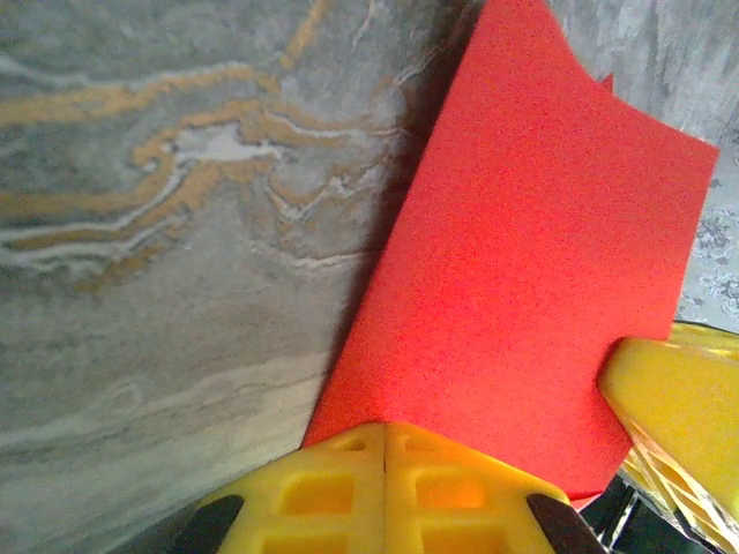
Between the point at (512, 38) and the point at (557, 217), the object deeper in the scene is the point at (557, 217).
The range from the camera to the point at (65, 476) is 0.04 m.
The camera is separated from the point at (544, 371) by 0.10 m.
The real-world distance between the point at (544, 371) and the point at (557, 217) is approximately 0.04 m.
